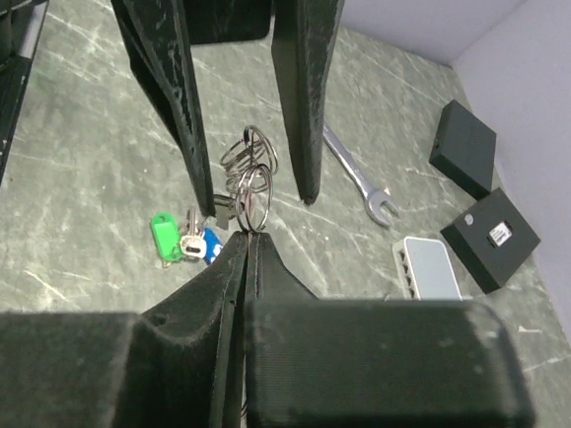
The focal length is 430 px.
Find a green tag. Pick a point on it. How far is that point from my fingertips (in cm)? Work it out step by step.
Where the fingertips would meet: pixel (252, 243), depth ≈ 14.9 cm
Green tag: pixel (164, 226), depth ≈ 39.5 cm
Ahead = object depth − fingertip depth = 39.5 − 14.9 = 24.6 cm
Right of the fingertips ≈ -9.1 cm
Down from the fingertips ≈ 1.5 cm
Straight-line distance = √(ahead² + right² + down²) = √(24.6² + (-9.1)² + 1.5²) = 26.3 cm
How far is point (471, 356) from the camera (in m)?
0.03
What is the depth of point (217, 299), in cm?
8.6
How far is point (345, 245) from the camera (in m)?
0.49
